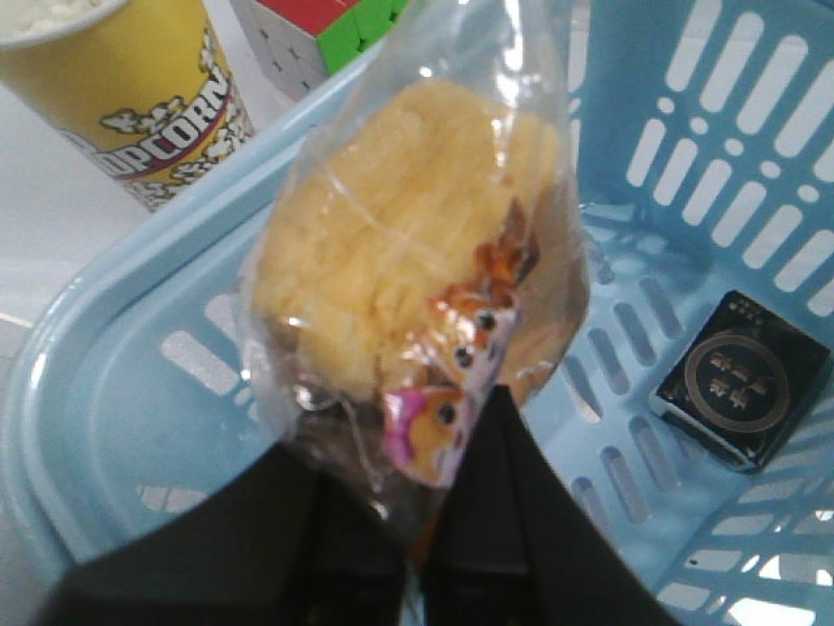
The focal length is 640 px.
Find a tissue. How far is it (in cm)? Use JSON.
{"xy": [742, 378], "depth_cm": 30.9}
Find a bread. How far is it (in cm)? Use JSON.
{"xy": [405, 274], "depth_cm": 9.2}
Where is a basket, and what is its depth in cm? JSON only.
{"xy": [78, 393], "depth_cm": 19.0}
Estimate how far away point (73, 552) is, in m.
0.160
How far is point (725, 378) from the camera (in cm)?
30.9
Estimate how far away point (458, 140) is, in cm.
11.5
